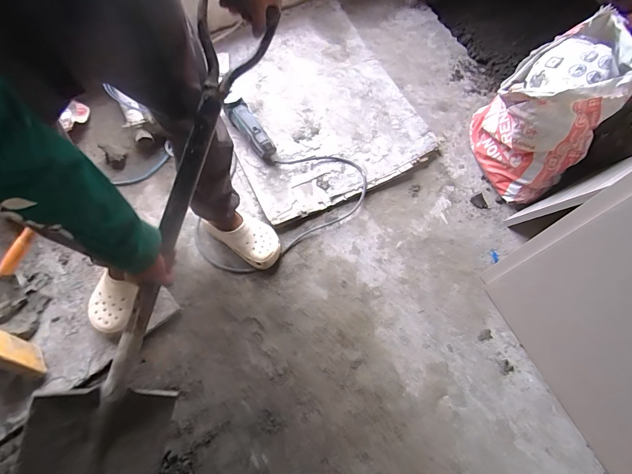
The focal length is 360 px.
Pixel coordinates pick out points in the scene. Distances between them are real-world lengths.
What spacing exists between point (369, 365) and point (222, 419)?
1.207 feet

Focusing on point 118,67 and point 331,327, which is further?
point 331,327

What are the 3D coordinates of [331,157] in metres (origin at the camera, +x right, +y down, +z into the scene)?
(0.050, -0.245, 1.110)

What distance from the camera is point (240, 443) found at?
803 mm

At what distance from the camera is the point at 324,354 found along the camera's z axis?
88.8cm

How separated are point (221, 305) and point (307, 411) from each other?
1.132 ft

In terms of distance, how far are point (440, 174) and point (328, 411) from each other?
739 millimetres

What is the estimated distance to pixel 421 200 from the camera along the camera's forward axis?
3.451ft

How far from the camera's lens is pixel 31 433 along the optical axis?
0.60 metres

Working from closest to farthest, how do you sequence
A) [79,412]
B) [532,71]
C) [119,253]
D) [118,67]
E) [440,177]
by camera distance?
[119,253]
[118,67]
[79,412]
[532,71]
[440,177]

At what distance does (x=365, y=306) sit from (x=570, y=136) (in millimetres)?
616

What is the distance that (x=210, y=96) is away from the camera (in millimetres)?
567

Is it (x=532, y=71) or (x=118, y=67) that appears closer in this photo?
(x=118, y=67)

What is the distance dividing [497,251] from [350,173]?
47.2 centimetres

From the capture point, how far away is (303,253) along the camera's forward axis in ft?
3.27

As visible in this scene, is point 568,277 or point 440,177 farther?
point 440,177

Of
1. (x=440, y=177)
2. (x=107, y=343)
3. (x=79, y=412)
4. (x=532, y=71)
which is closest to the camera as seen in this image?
(x=79, y=412)

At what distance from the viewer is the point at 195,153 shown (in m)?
0.59

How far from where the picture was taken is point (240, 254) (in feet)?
3.24

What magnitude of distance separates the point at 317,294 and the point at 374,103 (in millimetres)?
661

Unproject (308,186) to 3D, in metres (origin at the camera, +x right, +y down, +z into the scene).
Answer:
(-0.020, -0.151, 1.068)

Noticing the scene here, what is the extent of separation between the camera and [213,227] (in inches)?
39.60

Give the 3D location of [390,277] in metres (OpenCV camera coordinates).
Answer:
(0.204, 0.112, 0.965)
